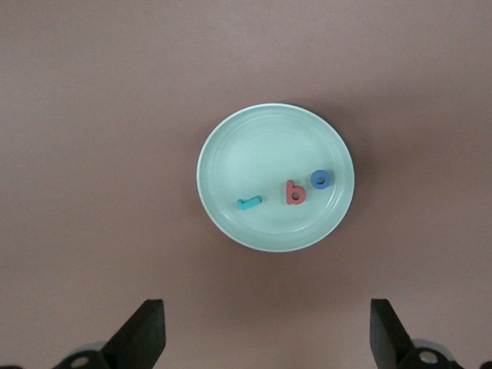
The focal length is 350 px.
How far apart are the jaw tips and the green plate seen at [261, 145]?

~0.300 meters.

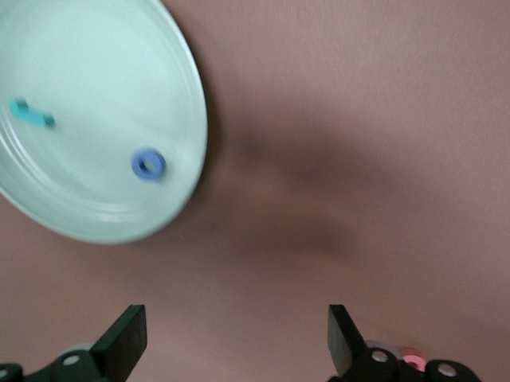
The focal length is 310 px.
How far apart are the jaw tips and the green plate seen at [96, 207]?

~0.158 meters.

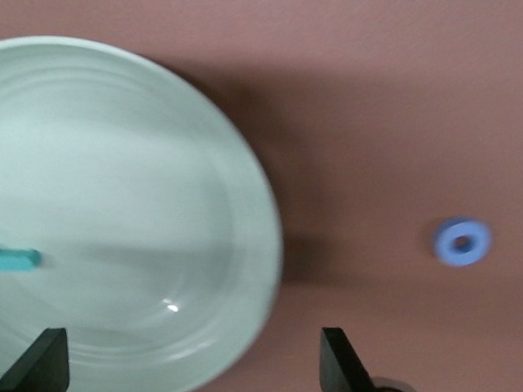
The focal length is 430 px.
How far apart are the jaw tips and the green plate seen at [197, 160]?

~0.083 meters.

